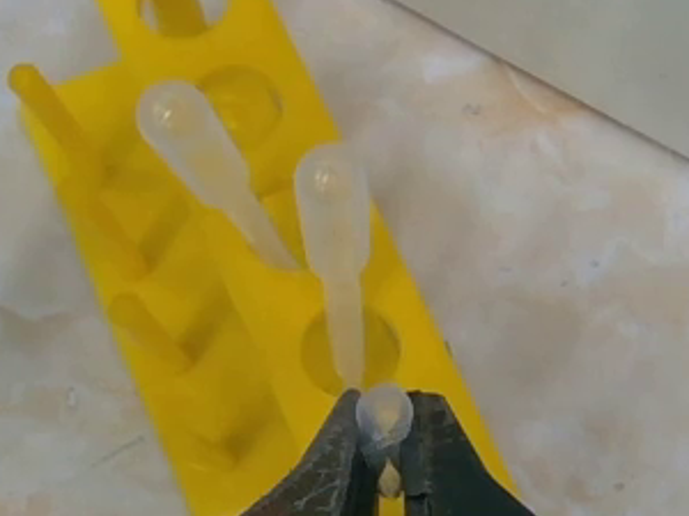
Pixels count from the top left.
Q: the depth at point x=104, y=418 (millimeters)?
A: 306 mm
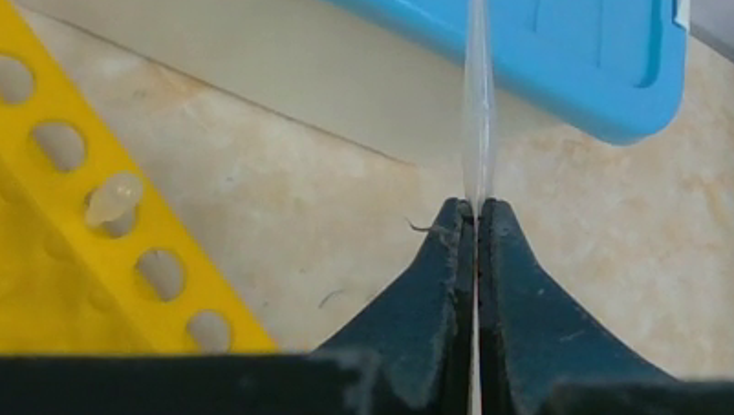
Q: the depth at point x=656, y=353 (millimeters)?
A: 611 mm
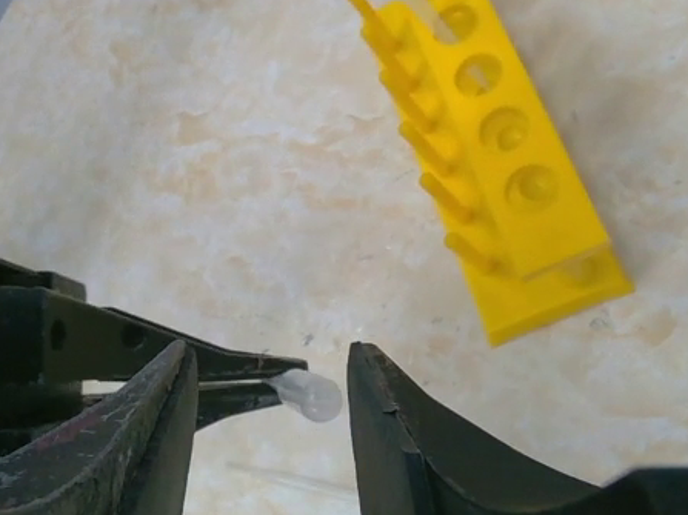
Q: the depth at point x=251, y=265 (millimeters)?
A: 458 mm
